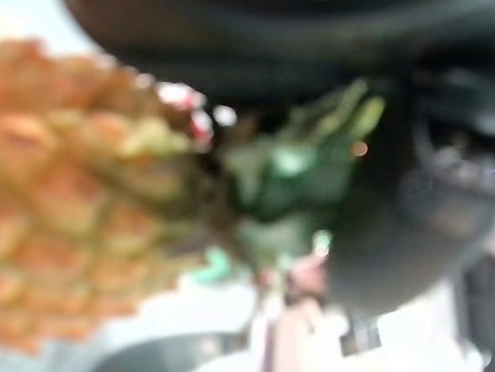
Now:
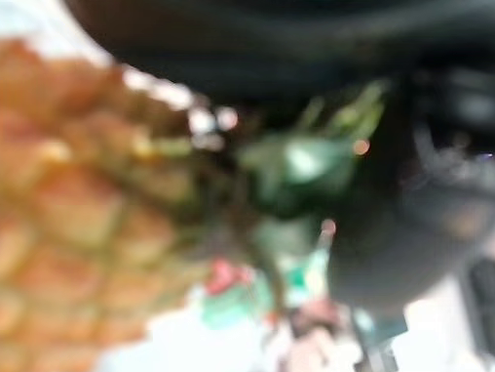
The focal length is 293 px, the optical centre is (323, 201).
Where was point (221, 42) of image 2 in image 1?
on the gripper
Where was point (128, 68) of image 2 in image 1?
on the gripper
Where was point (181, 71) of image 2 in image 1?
on the gripper
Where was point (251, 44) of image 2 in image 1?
on the gripper
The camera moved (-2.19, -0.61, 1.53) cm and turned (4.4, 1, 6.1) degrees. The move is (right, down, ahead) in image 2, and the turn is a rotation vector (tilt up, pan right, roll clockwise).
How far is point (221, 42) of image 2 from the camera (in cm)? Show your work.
In image 1: it moves with the camera, so can't triangulate
Depth ≈ 5.0 cm
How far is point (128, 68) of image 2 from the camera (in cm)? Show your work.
In image 1: it moves with the camera, so can't triangulate
Depth ≈ 5.9 cm
